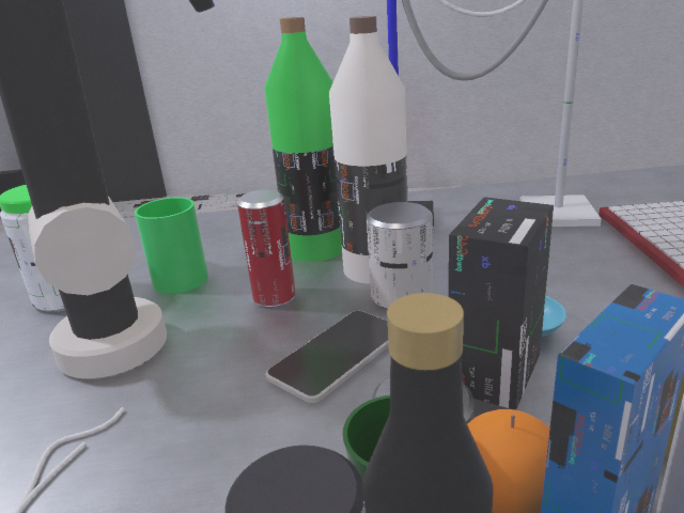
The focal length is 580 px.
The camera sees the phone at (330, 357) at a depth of 581 mm.
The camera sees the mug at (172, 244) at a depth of 719 mm.
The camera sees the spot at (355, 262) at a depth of 726 mm.
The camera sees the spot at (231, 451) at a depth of 486 mm.
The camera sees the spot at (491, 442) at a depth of 377 mm.
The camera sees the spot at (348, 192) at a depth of 687 mm.
